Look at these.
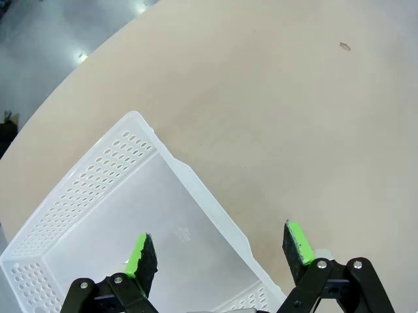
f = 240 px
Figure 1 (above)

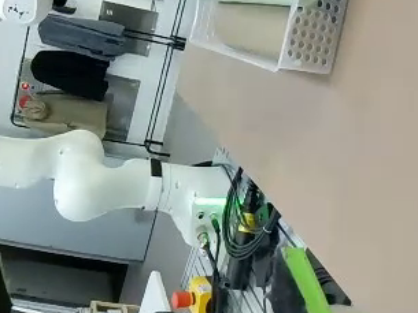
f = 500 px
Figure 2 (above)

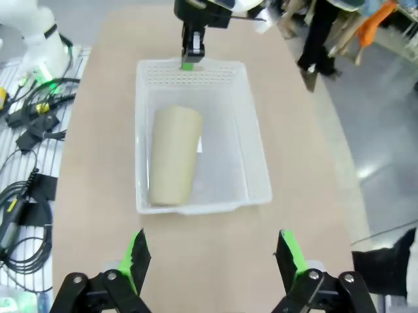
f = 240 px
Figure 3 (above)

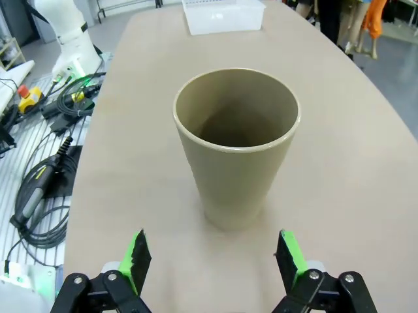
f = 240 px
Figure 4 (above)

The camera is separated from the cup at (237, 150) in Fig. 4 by 132 mm.
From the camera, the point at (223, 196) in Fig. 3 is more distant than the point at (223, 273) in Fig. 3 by 58 mm.
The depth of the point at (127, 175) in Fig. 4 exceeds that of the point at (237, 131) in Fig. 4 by 89 mm.
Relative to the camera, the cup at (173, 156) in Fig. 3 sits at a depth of 360 mm.
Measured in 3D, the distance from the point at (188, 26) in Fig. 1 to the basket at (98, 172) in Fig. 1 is 215 mm.
